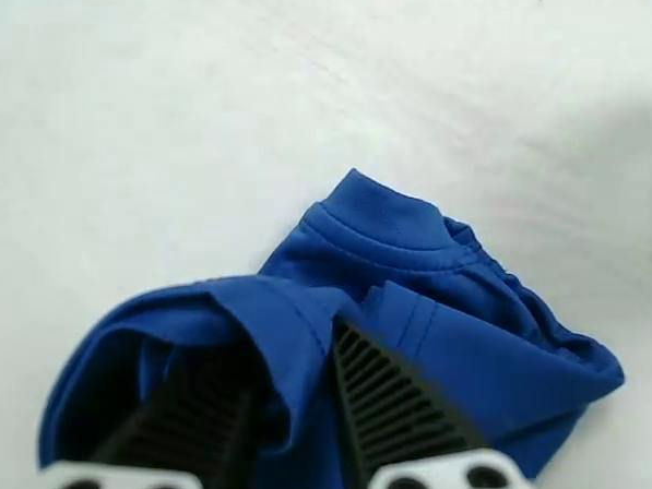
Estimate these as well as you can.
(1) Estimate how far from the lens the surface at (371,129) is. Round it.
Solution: approximately 8 inches
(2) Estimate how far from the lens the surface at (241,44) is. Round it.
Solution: approximately 9 inches
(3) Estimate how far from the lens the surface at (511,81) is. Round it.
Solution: approximately 8 inches
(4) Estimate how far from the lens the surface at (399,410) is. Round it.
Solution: approximately 4 inches
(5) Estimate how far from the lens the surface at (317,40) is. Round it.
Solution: approximately 9 inches
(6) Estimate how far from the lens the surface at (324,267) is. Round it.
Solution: approximately 7 inches
